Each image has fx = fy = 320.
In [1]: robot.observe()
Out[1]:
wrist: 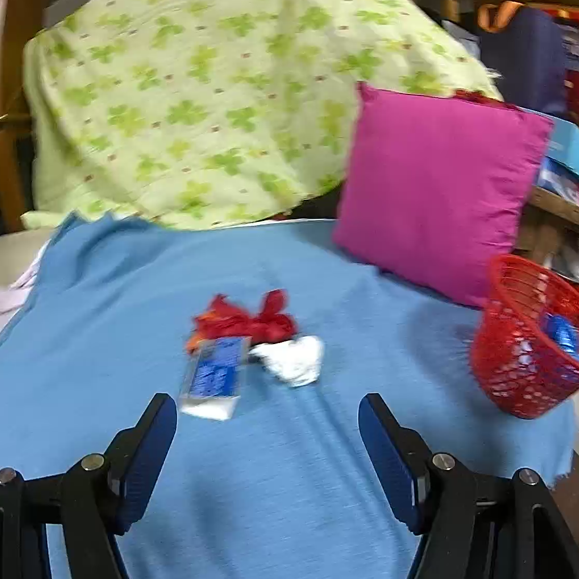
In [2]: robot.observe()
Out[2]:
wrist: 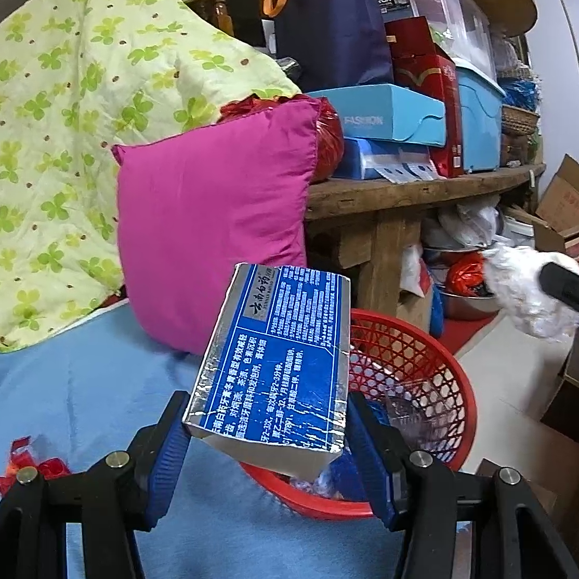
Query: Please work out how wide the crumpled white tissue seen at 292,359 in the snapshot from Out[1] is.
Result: I'd put it at 66 millimeters.
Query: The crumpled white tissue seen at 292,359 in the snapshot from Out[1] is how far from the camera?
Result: The camera is 342 millimeters from the crumpled white tissue seen at 292,359 in the snapshot from Out[1].
